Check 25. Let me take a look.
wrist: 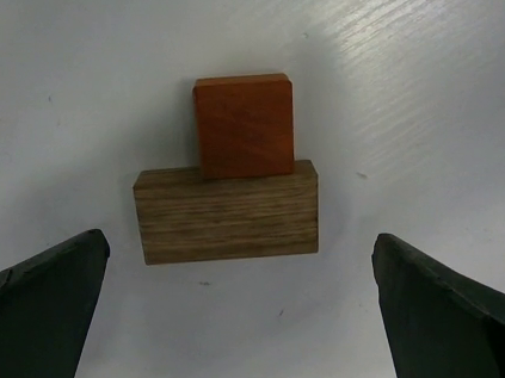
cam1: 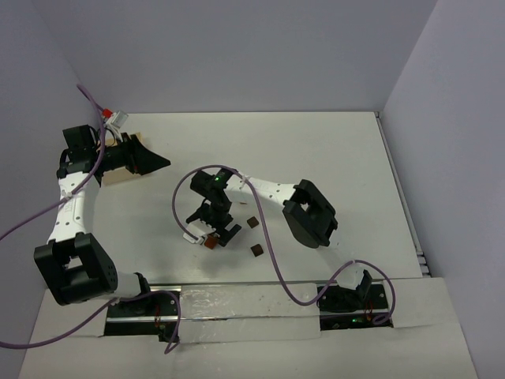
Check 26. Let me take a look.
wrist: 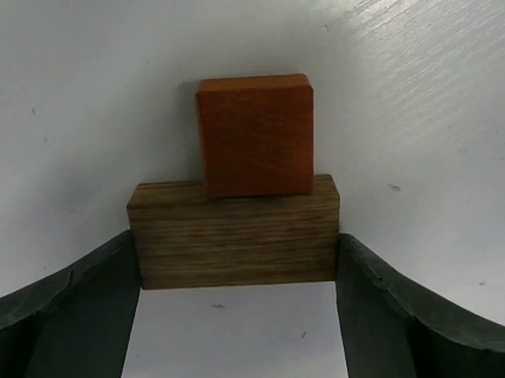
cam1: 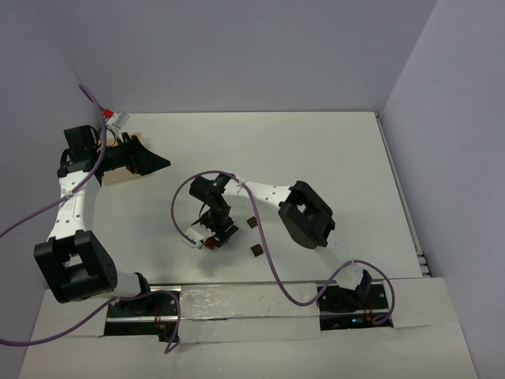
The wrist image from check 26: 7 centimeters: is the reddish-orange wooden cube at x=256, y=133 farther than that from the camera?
Yes.
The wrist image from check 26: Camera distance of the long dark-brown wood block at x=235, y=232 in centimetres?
Its depth is about 13.3 centimeters.
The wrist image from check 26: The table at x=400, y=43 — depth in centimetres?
Its depth is about 12.4 centimeters.
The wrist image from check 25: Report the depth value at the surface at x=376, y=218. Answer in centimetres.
Somewhere near 17.2 centimeters.
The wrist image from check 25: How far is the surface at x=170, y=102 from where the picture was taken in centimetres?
Somewhere near 15.2 centimeters.
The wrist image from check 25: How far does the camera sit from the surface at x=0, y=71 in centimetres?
That's 14.6 centimeters.
